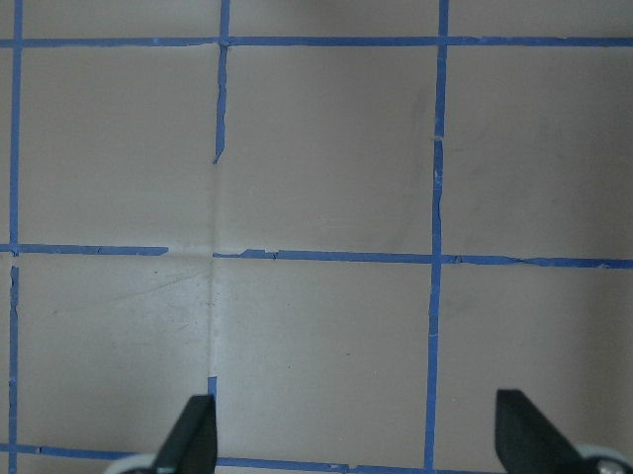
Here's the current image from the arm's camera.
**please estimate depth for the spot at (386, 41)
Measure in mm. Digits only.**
509

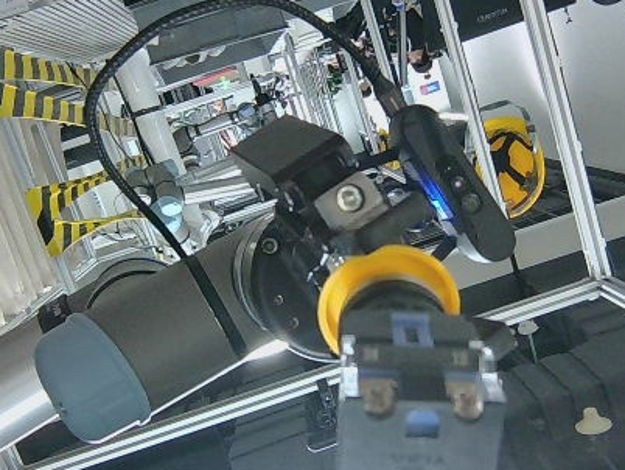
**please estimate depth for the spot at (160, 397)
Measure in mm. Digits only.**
430

